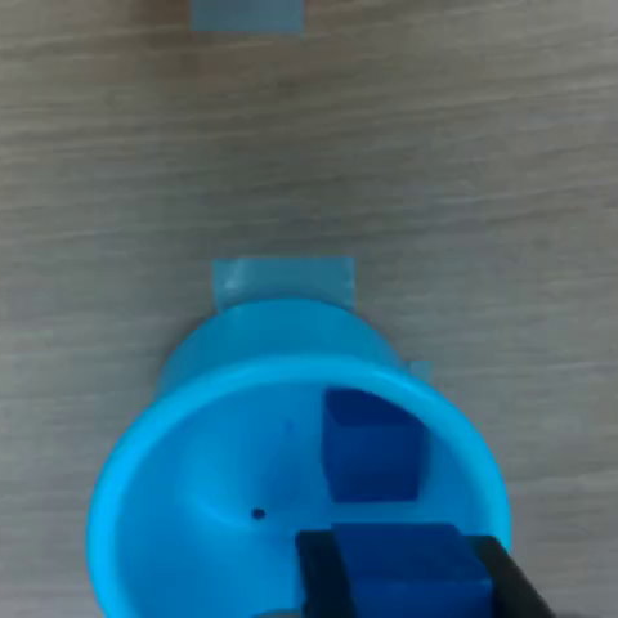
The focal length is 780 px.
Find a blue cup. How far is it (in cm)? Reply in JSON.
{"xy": [207, 488], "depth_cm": 25.8}
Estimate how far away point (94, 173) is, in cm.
23.5
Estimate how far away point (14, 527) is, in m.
0.27
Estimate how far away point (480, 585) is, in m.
0.13
